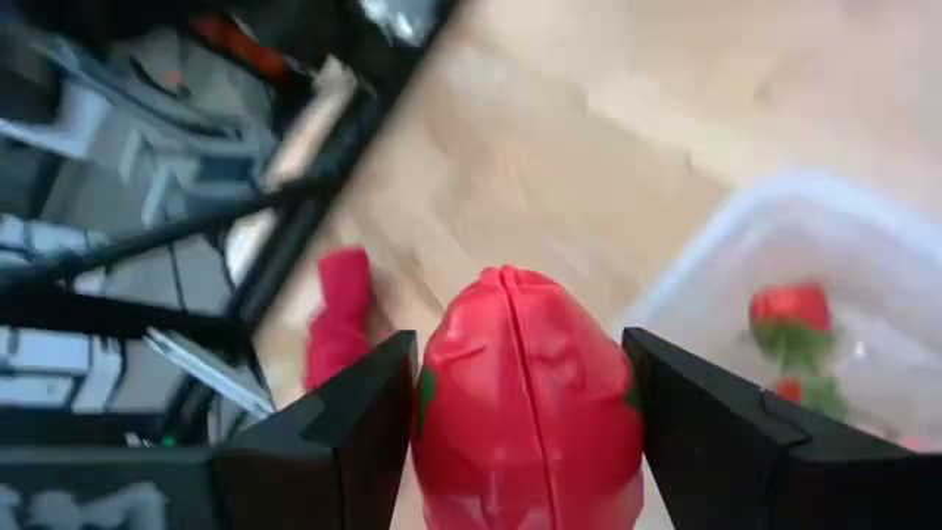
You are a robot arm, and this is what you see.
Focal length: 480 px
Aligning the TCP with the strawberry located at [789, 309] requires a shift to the right.
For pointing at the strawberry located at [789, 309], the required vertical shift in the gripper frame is down.
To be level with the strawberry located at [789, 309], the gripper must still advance 9.2 cm.
